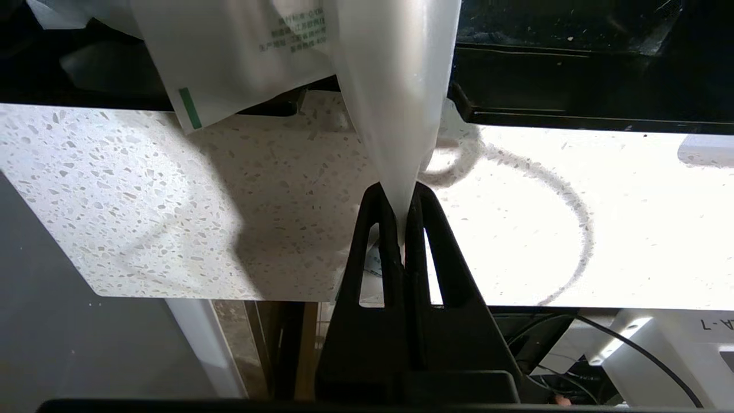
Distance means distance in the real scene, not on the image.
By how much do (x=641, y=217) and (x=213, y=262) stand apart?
9.83 inches

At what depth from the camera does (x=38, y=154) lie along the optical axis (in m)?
0.170

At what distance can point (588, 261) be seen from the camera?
0.235 meters

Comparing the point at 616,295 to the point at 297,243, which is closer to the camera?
the point at 297,243

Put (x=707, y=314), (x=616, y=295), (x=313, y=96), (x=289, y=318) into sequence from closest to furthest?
(x=313, y=96) < (x=616, y=295) < (x=707, y=314) < (x=289, y=318)

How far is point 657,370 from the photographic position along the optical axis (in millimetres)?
430

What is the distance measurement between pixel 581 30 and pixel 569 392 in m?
0.585

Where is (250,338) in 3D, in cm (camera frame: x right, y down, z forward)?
(-21.0, 23.1, 67.2)

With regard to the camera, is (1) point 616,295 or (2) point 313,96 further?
(1) point 616,295

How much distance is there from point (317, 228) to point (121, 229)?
0.354 feet

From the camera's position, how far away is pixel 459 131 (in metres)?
0.166

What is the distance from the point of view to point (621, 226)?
214 mm

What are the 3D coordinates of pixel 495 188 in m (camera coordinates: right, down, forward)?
(0.065, -0.011, 0.190)

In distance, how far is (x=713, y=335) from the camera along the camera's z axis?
0.421 metres

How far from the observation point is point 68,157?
171 millimetres

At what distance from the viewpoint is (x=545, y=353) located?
470mm

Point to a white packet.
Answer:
[396, 102]

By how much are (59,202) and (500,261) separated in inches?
9.72
